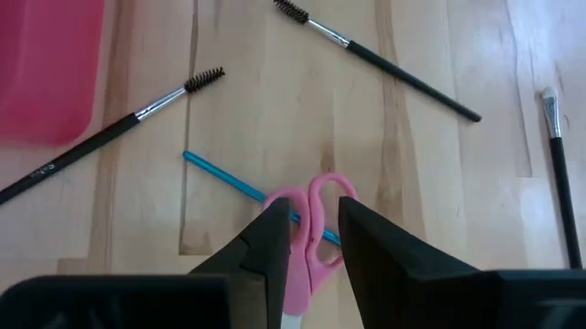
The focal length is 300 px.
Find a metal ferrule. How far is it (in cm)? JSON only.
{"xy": [176, 94], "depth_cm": 17.2}
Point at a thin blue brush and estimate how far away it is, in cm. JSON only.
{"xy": [189, 156], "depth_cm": 16.7}
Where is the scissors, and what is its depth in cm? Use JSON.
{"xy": [308, 270], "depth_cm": 16.3}
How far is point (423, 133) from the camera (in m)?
0.199
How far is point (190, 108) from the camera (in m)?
0.174
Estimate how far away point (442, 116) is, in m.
0.204
